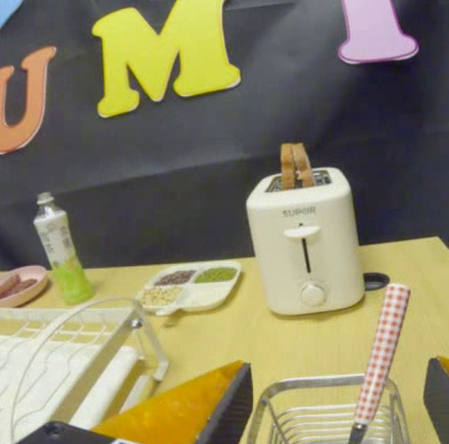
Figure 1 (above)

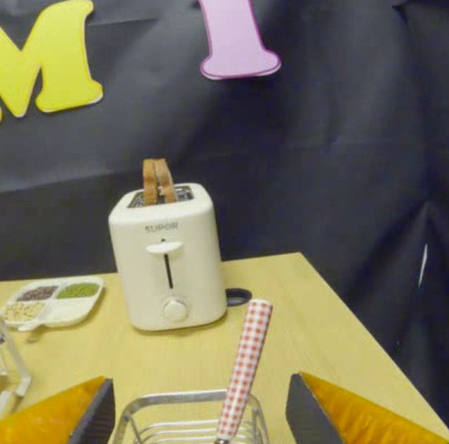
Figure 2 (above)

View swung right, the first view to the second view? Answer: yes
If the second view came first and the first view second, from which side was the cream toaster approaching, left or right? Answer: left
